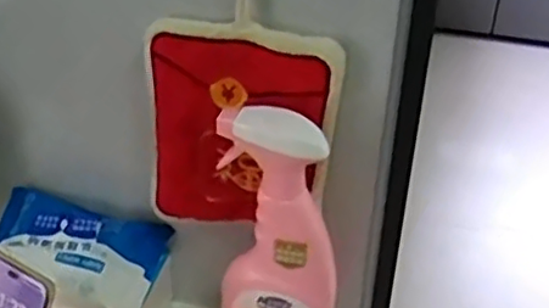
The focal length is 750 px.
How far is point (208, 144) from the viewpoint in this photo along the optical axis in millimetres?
614

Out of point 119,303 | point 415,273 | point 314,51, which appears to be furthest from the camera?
point 415,273

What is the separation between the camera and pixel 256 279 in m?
0.627

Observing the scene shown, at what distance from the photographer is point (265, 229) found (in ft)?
1.973

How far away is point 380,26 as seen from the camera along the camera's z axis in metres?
0.559

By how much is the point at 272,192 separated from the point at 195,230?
15.3 centimetres

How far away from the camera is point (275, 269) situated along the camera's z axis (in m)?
0.615

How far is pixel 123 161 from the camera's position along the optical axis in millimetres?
721

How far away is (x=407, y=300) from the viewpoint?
6.322 feet

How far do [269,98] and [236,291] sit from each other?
0.577ft

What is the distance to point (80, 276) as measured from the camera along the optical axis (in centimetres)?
65.6

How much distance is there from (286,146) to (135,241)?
0.216 m

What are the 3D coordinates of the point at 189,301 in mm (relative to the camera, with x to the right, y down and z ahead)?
(-86, 146, 763)

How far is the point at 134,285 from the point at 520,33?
7.625ft

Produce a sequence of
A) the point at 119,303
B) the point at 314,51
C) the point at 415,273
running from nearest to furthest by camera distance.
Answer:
the point at 314,51 → the point at 119,303 → the point at 415,273

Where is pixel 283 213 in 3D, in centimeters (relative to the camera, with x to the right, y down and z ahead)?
(0.6, 4.6, 58.8)

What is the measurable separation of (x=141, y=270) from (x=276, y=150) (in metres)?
0.207

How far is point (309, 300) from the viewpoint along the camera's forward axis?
0.630 m

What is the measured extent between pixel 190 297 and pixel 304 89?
29.9cm

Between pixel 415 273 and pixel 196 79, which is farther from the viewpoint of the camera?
pixel 415 273

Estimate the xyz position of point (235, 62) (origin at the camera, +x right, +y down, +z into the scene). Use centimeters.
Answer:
(-3.0, -7.0, 56.4)

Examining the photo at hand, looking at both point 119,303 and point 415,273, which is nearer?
point 119,303

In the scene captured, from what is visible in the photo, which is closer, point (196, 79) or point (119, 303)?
point (196, 79)
